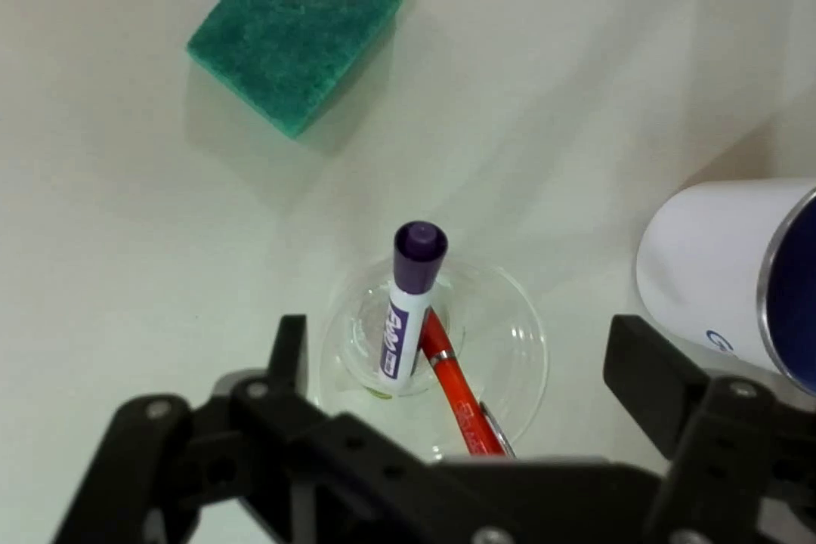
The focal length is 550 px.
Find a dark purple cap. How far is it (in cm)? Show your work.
Location: (418, 239)
Endpoints: (394, 257), (443, 258)
Size in pixels = sqrt((443 - 394)^2 + (258 - 257)^2) = 49 px
True size: about 1.6 cm
Distance from the camera = focal length * true size / size in pixels = 550 * 1.6 / 49 = 18.0 cm
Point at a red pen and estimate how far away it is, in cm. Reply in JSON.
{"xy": [479, 435], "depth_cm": 22.7}
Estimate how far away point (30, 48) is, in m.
0.25
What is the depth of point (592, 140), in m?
0.29
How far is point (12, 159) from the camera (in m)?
0.25
